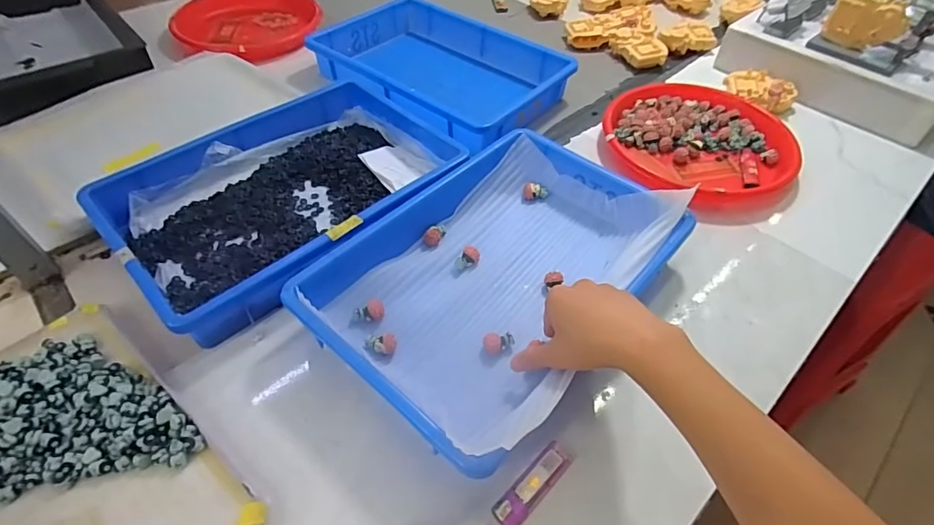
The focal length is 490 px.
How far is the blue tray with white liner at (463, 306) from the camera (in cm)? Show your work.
Edge pixels: (692, 191), (443, 456)
True span ~ 37.3 cm
Span in pixels = sqrt((692 - 443)**2 + (456 - 191)**2) = 364 px
Distance = focal length * true span / span in pixels = 490 * 37.3 / 364 = 50.2 cm
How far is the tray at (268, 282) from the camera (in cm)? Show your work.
Edge pixels: (162, 322), (452, 140)
True span ~ 39.8 cm
Span in pixels = sqrt((452 - 162)**2 + (322 - 140)**2) = 342 px
Distance = focal length * true span / span in pixels = 490 * 39.8 / 342 = 57.0 cm
